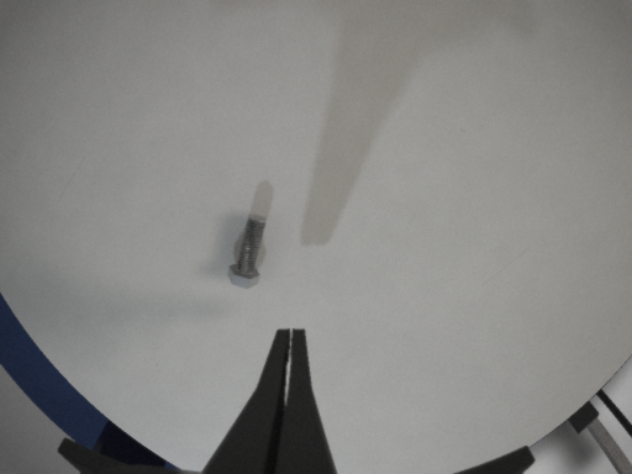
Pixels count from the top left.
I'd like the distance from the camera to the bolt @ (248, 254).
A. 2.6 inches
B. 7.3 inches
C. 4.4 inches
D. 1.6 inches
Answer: C.
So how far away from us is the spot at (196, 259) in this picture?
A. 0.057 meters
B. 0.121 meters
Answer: B.
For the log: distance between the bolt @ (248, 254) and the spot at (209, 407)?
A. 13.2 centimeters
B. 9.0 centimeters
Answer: A.
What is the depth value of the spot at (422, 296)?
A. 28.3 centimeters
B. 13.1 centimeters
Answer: B.
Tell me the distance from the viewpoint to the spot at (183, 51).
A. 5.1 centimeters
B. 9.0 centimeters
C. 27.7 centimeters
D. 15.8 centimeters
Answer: B.
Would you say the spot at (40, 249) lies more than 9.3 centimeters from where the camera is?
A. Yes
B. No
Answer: A.
